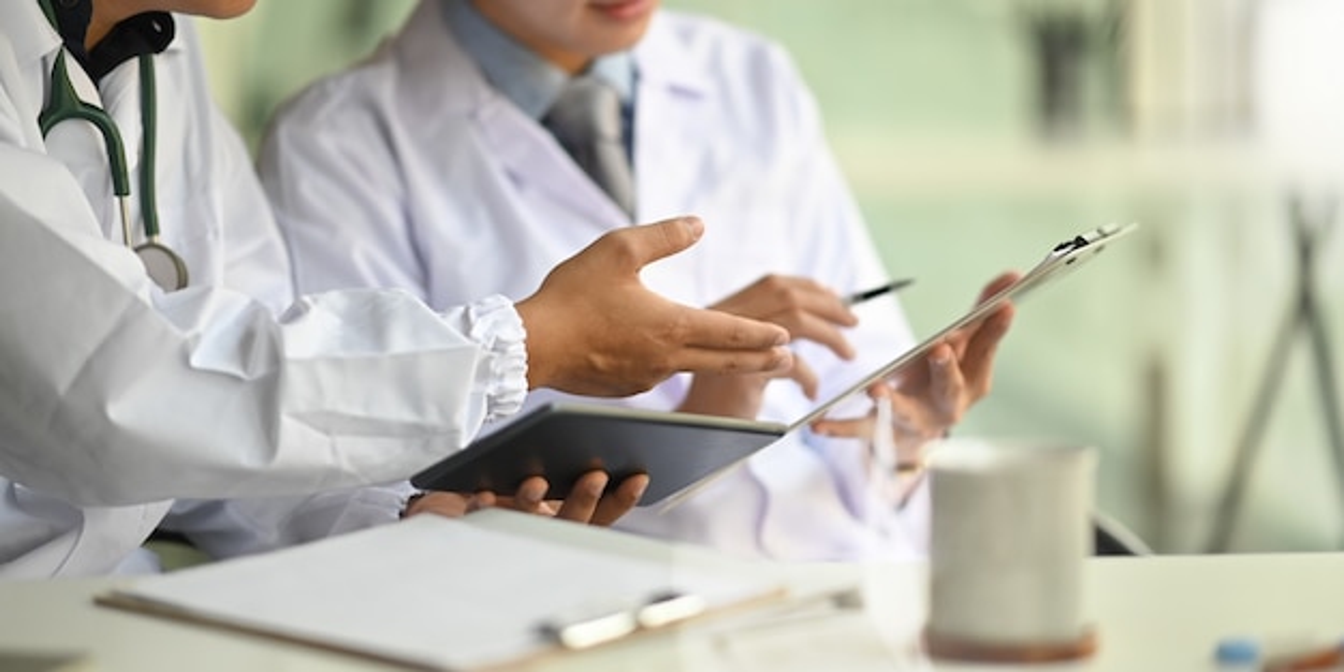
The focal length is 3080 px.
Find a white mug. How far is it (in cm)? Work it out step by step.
Pixel: (1010, 550)
Edge pixels: (1008, 660), (1014, 443)
Size in the image = √((1014 − 1008)² + (660 − 443)²) = 217 px
Physical size ≈ 9.5 cm
Distance from the camera = focal length × physical size ÷ size in the image = 3080 × 9.5 ÷ 217 = 134.8 cm
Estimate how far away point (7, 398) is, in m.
1.667
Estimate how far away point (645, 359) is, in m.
1.794
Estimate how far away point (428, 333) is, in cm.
167.5
